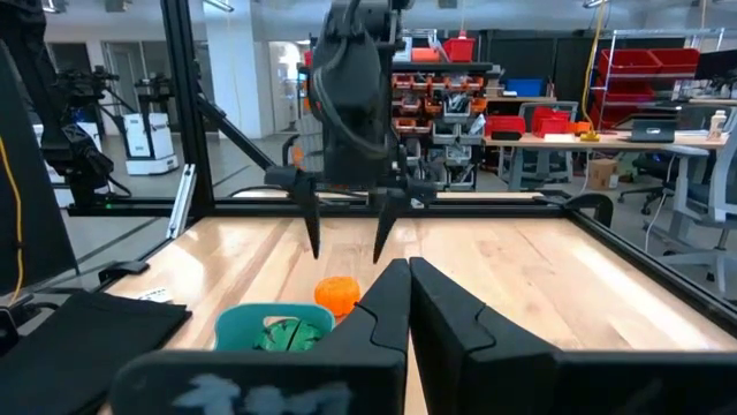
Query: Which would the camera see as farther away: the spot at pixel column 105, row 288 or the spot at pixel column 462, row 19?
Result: The spot at pixel column 462, row 19 is more distant.
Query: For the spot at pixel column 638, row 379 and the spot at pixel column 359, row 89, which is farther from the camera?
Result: Farther: the spot at pixel column 359, row 89
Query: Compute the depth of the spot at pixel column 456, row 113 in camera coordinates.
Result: It's about 220.4 cm away.
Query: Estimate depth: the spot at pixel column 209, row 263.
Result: Its depth is about 55.3 cm.
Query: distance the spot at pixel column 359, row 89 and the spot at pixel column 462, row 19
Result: roughly 460.7 cm
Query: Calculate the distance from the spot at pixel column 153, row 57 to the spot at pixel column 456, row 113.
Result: Roughly 425.6 cm in a straight line.
